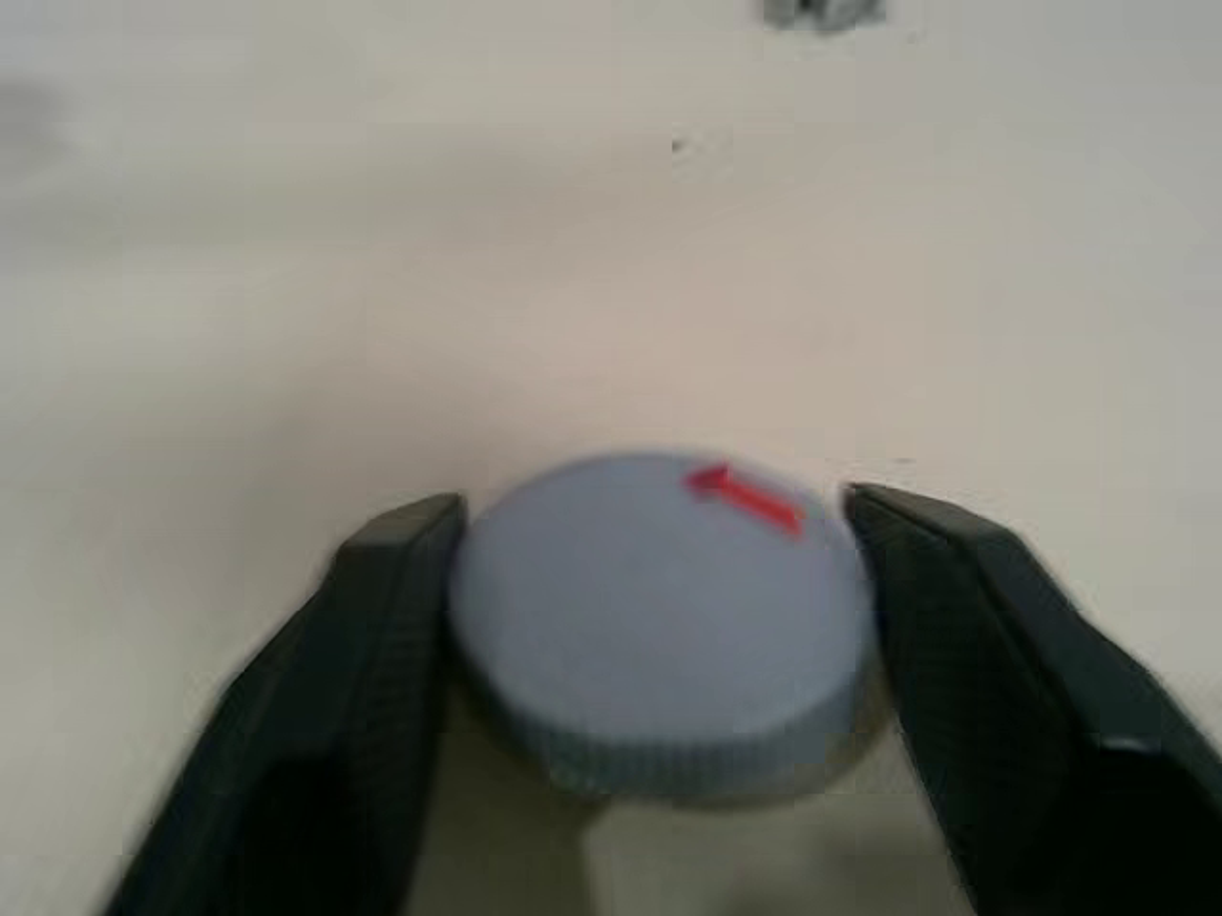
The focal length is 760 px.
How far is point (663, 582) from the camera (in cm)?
8.2
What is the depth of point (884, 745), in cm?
9.1
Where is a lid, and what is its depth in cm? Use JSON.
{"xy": [659, 615], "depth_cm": 7.9}
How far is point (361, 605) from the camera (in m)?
0.07
